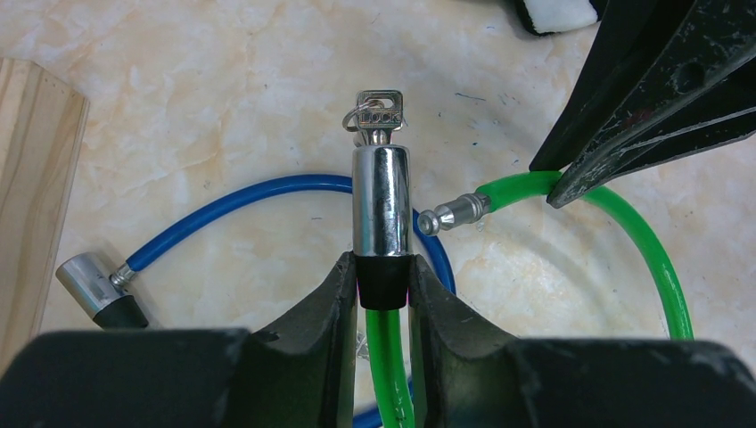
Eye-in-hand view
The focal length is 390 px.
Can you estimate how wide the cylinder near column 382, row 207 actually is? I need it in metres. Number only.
0.020
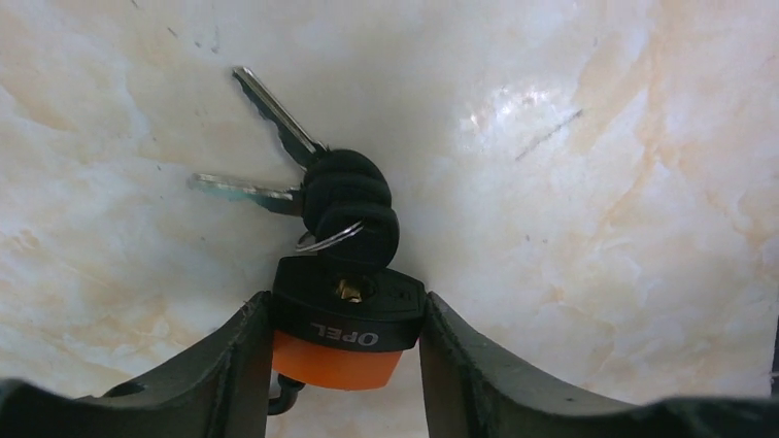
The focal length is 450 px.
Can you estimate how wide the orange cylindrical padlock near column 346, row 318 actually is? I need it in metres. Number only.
0.044
